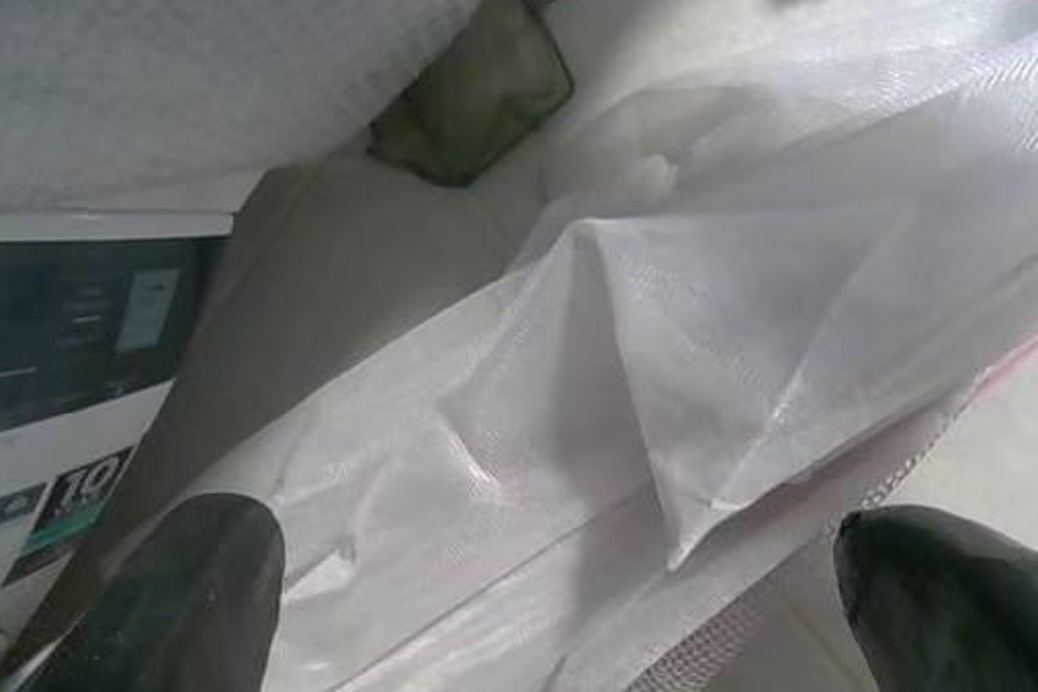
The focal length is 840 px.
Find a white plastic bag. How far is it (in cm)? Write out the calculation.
Pixel: (555, 461)
Edge pixels: (511, 273), (767, 572)
Apparent size = sqrt((767 - 511)**2 + (572 - 273)**2) = 394 px
Physical size ~ 15.1 cm
Depth = focal length * physical size / apparent size = 840 * 15.1 / 394 = 32.2 cm
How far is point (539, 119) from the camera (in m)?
0.411
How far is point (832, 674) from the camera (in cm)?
36.7
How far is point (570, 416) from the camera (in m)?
0.300
